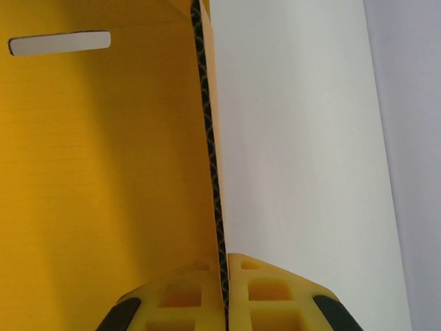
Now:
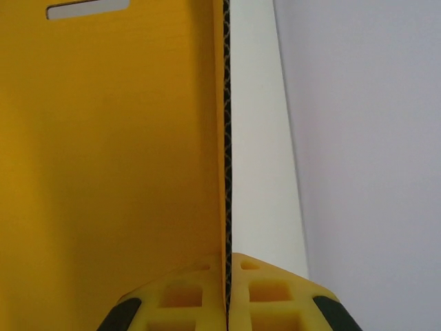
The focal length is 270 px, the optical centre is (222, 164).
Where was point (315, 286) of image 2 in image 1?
on the gripper
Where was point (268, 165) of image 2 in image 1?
[366, 211]
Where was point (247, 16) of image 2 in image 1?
[344, 65]
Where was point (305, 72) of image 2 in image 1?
[406, 112]
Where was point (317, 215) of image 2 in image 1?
[424, 268]
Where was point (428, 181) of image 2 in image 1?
out of view
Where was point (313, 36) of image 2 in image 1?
[415, 74]
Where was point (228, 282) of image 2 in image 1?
on the gripper
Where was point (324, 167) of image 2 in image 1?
[432, 214]
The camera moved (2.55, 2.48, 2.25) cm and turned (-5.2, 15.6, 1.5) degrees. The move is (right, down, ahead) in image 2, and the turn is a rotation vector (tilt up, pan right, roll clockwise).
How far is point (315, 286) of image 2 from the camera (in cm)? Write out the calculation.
Same point in image 1: it moves with the camera, so can't triangulate
Depth by eye ≈ 6.9 cm
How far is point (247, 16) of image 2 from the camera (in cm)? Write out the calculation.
Same point in image 1: (344, 65)
Lens distortion: small
Without the rotation = (344, 65) rotated by (5.2, -15.6, -1.5) degrees = (263, 43)
Parallax in y = 43 − 16 = 27 px
Pixels from centre = 43 − 164 = -121 px
Depth = (focal length × move down − pixels from centre × move ahead) ÷ parallax = (270 × 2.48 − (-121) × 2.25) ÷ 27 = (669.6 − (-272.25)) ÷ 27 = 941.85 ÷ 27 = 34.9 cm
